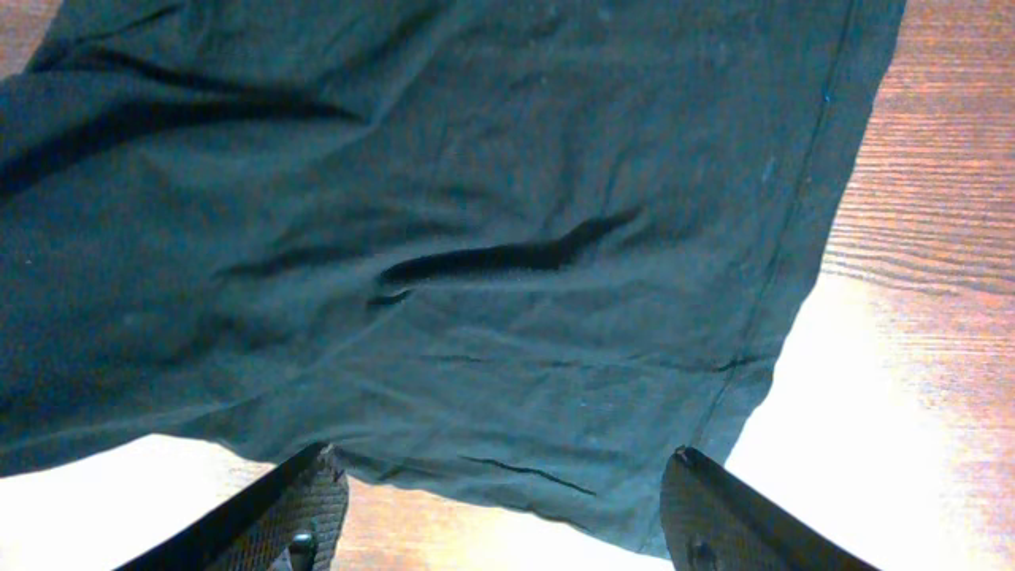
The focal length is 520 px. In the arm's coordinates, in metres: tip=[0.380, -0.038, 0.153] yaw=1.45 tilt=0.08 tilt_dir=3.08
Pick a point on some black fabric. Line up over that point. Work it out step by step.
Black fabric: pixel (417, 230)
Spot straight below the gripper: (506, 242)
Error right in the image ≈ -0.042 m
Error up in the image ≈ 0.006 m
Image right, in the arm's axes = (cos(yaw), sin(yaw)) = (cos(1.45), sin(1.45)) = (0.121, 0.993)
Image up, in the arm's axes = (-sin(yaw), cos(yaw)) = (-0.993, 0.121)
Move = error right × image right + error up × image up = -0.042 × (0.121, 0.993) + 0.006 × (-0.993, 0.121) = (-0.011, -0.041) m
Target = tip + move = (0.380, -0.038) + (-0.011, -0.041) = (0.369, -0.079) m
Length of the move = √((-0.011)² + (-0.041)²) = 0.042 m
Lined up already (within 0.02 m)? 0.042 ≥ 0.02, so no
